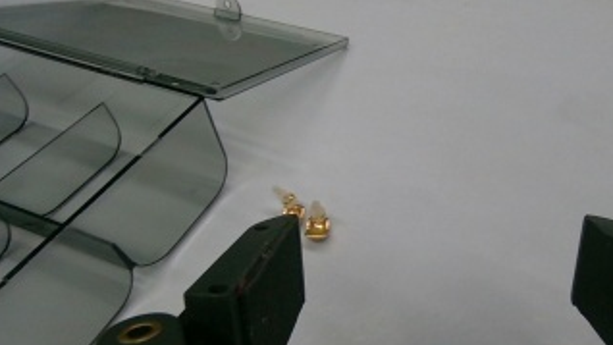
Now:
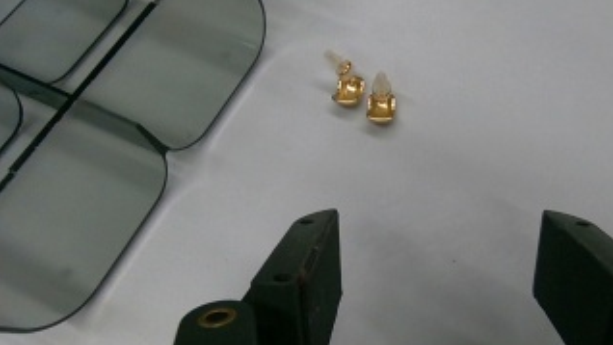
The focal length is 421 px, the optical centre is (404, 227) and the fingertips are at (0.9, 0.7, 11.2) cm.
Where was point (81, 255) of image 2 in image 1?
out of view
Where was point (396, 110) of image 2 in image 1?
[330, 229]
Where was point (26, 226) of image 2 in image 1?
out of view
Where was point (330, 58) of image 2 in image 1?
[276, 191]
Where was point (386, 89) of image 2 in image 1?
[321, 213]
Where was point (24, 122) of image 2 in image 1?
[9, 248]
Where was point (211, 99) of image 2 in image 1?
[177, 224]
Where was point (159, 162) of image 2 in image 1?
[125, 276]
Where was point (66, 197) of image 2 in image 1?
[37, 310]
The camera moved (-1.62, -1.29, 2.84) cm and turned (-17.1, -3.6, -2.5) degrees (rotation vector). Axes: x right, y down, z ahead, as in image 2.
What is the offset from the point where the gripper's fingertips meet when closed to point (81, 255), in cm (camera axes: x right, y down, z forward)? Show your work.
Same point in image 1: out of view, so can't triangulate
Depth by eye ≈ 12.7 cm
Right of the camera = (x − centre x) × depth ÷ focal length = (81 − 404) × 12.7 ÷ 421 = -9.7 cm
Down from the camera = (y − centre y) × depth ÷ focal length = (255 − 227) × 12.7 ÷ 421 = 0.8 cm
Offset = (right, down, depth) − fingertips = (-9.7, 0.8, 12.7) − (0.9, 0.7, 11.2) = (-10.6, 0.1, 1.5) cm
Between the fingers? no
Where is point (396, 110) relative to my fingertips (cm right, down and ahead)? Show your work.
Same point in image 1: (330, 229)
Lens distortion: small
With the camera's turn undone = (330, 229) rotated by (17.1, 3.6, 2.5) degrees = (357, 97)
Disparity in x = 357 − 396 = -39 px
Pixels from centre = 357 − 404 = -47 px
Depth = (focal length × move right − pixels from centre × move ahead) ÷ disparity = (421 × (-1.62) − (-47) × 2.84) ÷ (-39) = (-682.02 − (-133.48)) ÷ (-39) = -548.54 ÷ (-39) = 14.1 cm
Right of the camera = (x − centre x) × depth ÷ focal length = (396 − 404) × 14.1 ÷ 421 = -0.3 cm
Down from the camera = (y − centre y) × depth ÷ focal length = (110 − 227) × 14.1 ÷ 421 = -3.9 cm
Offset = (right, down, depth) − fingertips = (-0.3, -3.9, 14.1) − (0.9, 0.7, 11.2) = (-1.2, -4.6, 2.9) cm
Between the fingers? no
